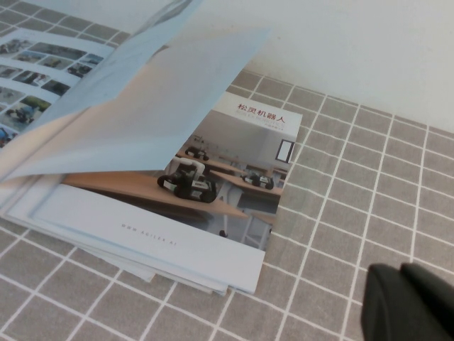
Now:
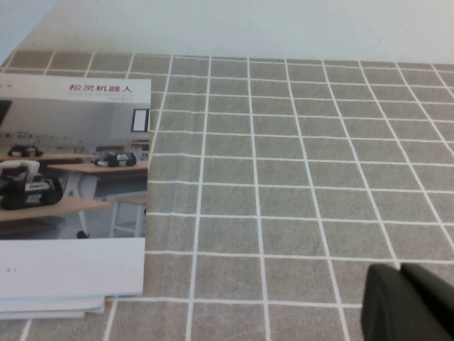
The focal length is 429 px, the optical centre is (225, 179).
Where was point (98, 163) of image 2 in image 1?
[245, 179]
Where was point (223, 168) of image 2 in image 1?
[340, 214]
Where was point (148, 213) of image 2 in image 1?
[272, 232]
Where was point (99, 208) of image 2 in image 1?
[238, 217]
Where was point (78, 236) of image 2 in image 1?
[220, 233]
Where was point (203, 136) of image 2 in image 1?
[332, 179]
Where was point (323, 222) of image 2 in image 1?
hidden
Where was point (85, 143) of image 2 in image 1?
[239, 159]
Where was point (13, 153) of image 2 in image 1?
[188, 153]
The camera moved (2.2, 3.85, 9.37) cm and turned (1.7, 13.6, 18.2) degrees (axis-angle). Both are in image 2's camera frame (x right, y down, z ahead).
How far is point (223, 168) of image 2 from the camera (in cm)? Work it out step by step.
Same point in image 1: (340, 214)
Lens distortion: small
Corrected for the turn = (340, 214) rotated by (-1.7, -13.6, -18.2) degrees = (244, 205)
Disparity in y = 205 − 168 = 37 px
Pixels from centre = 205 − 179 = 26 px
Depth = (focal length × move down − pixels from centre × move ahead) / disparity = (429 × 3.85 − 26 × 9.37) / 37 = (1651.65 − 243.62) / 37 = 1408.03 / 37 = 38.1 cm
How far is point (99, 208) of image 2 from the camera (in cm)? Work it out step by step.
Same point in image 1: (238, 217)
Lens distortion: small
Corrected for the turn = (238, 217) rotated by (-1.7, -13.6, -18.2) degrees = (150, 241)
Disparity in x = 150 − 99 = 51 px
Pixels from centre = 150 − 225 = -75 px
Depth = (focal length × move right − pixels from centre × move ahead) / disparity = (429 × 2.2 − (-75) × 9.37) / 51 = (943.8 − (-702.75)) / 51 = 1646.55 / 51 = 32.3 cm
